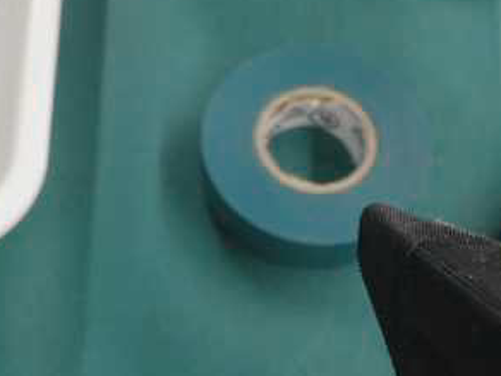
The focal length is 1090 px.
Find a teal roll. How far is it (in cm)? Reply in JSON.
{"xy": [297, 220], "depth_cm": 32.0}
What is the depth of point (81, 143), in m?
0.35
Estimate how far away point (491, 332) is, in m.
0.12
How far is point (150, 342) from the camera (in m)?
0.32
